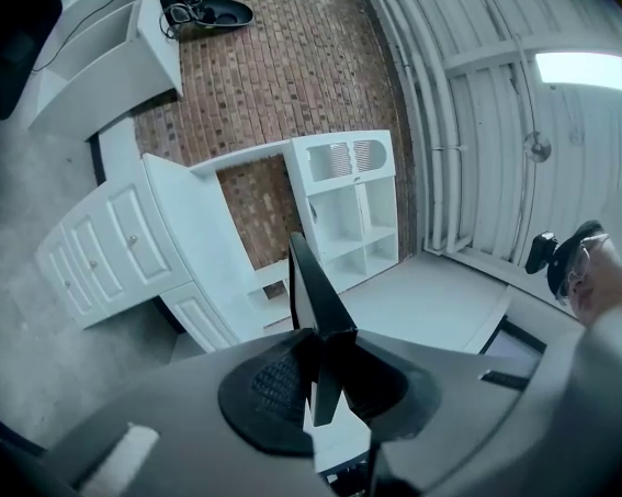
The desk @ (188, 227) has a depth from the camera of 0.519 m.
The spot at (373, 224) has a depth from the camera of 1.340 m.
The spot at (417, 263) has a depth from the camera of 1.713 m.
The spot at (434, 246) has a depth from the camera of 1.502 m.
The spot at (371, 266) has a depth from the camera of 1.333 m.
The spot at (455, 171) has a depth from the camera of 1.036 m.
